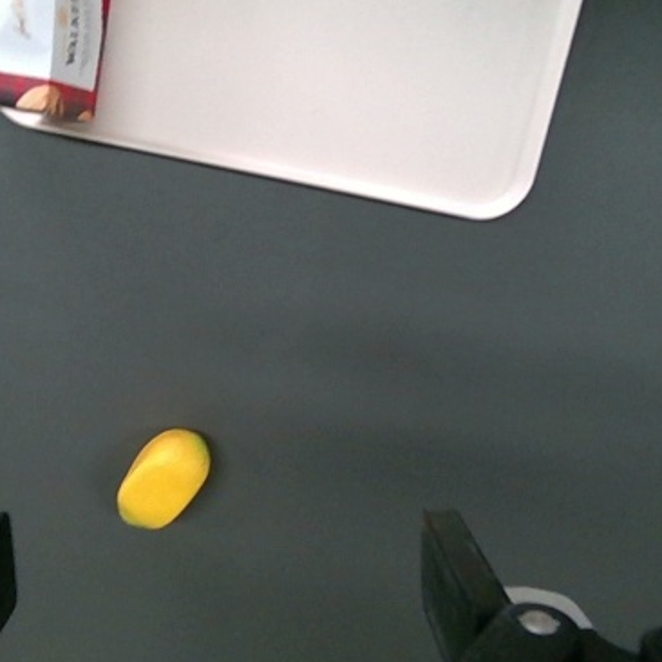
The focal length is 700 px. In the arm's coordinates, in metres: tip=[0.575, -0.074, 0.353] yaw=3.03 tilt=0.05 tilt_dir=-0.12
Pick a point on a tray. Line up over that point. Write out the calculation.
Tray: pixel (344, 17)
Spot straight below the gripper: (267, 281)
Gap right in the picture ≈ 0.054 m
Gap up in the picture ≈ 0.178 m
Picture right, in the arm's axes = (cos(yaw), sin(yaw)) = (cos(3.03), sin(3.03)) = (-0.994, 0.111)
Picture up, in the arm's axes = (-sin(yaw), cos(yaw)) = (-0.111, -0.994)
Move = gap right · picture right + gap up · picture up = 0.054 · (-0.994, 0.111) + 0.178 · (-0.111, -0.994) = (-0.073, -0.171) m
New position = tip + move = (0.575, -0.074) + (-0.073, -0.171) = (0.502, -0.245) m
Distance to move = √((-0.073)² + (-0.171)²) = 0.186 m
Lined up to begin with (within 0.02 m)? 0.186 ≥ 0.02, so no
